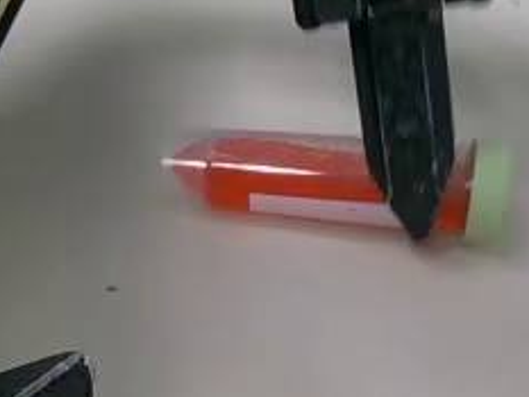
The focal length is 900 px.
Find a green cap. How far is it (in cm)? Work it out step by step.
Position in the image: (489, 216)
Edge pixels: (484, 246), (497, 144)
Apparent span = sqrt((497 - 484)^2 + (246 - 144)^2) = 103 px
Actual span: about 3.3 cm
Distance from the camera = focal length * actual span / apparent span = 900 * 3.3 / 103 = 28.8 cm
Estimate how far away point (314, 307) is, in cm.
26.2
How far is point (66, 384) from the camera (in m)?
0.090
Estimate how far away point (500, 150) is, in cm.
29.0
